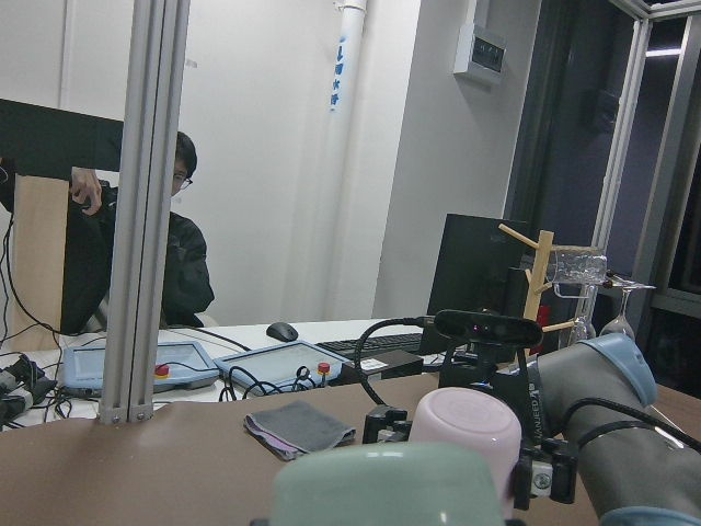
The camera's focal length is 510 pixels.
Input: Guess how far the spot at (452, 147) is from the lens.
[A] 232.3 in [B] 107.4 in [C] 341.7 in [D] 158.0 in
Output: B
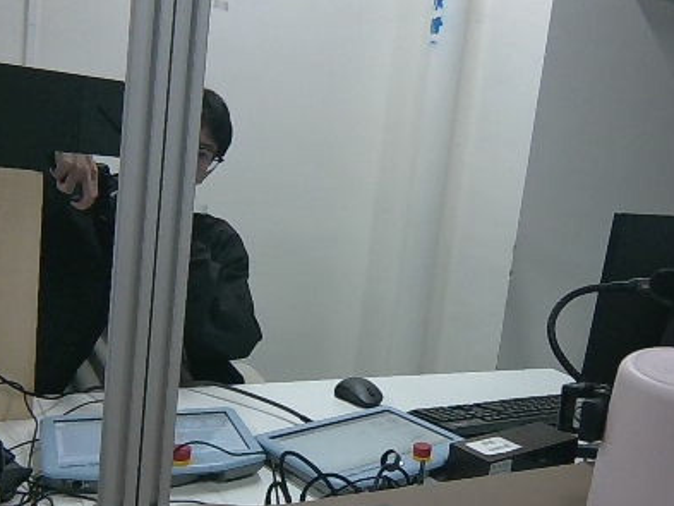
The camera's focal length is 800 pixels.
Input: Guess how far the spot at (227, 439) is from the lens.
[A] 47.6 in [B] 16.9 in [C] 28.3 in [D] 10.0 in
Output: A
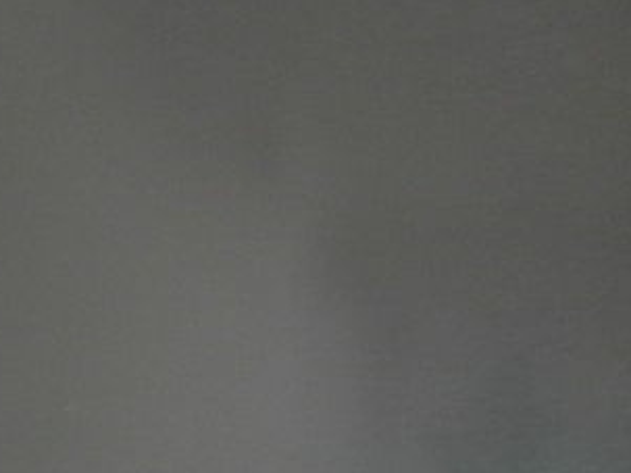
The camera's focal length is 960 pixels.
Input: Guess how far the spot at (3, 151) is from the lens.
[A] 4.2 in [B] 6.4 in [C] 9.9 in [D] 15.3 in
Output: C
